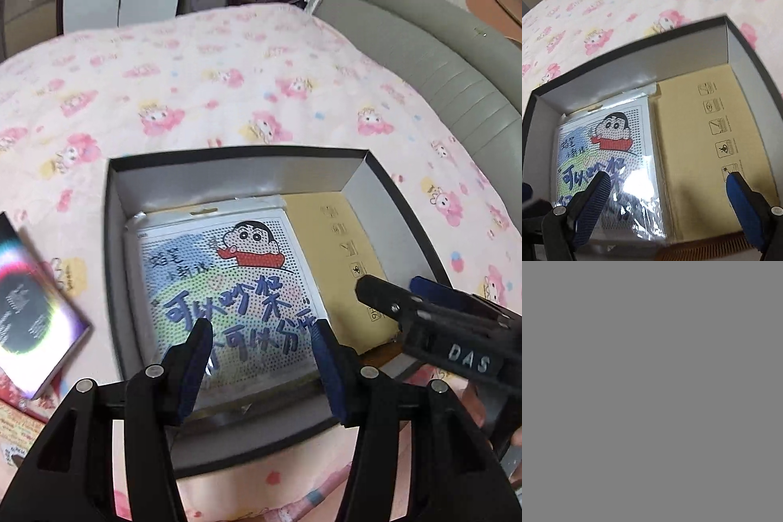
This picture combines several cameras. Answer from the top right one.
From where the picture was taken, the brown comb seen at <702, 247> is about 152 mm away.
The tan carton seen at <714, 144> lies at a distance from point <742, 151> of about 33 mm.
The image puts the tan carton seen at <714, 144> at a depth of 195 mm.
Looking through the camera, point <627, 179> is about 195 mm away.
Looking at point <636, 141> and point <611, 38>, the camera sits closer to point <636, 141>.
